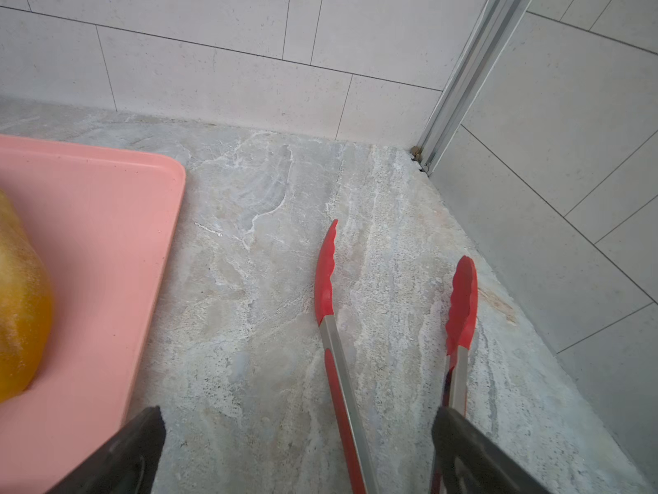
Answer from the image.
Operator: Range to the surface at <221, 351>?
Options: 16cm | 27cm | 44cm
Robot: 16cm
Operator: From this vantage point, how far off is the surface at <423, 21>?
Options: 18cm | 81cm | 39cm | 171cm
Robot: 39cm
Operator: Is distance camera to the surface at <179, 224> smaller than 55cm?
Options: No | Yes
Robot: Yes
Operator: What's the distance to the surface at <509, 446> from the camera position?
Options: 13cm | 18cm
Robot: 18cm
